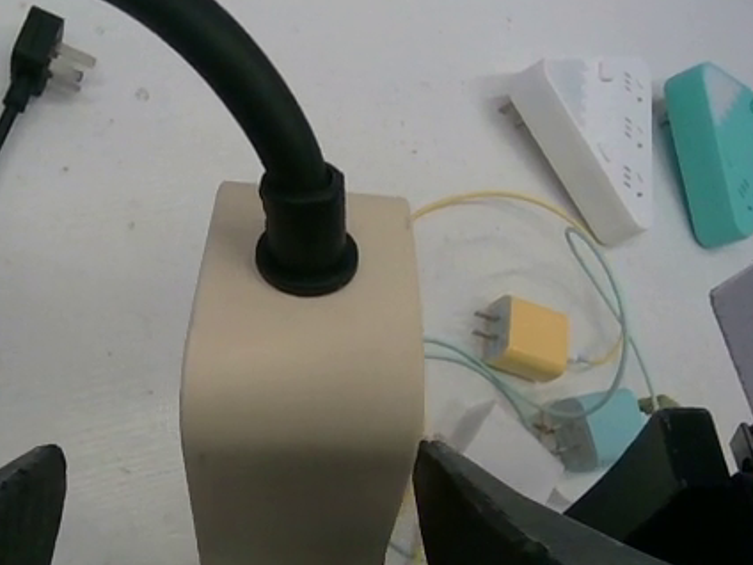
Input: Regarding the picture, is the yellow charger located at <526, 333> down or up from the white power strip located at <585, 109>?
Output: Down
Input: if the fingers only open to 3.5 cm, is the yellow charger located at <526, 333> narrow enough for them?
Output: No
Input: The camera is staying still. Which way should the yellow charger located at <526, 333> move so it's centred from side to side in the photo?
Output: Left
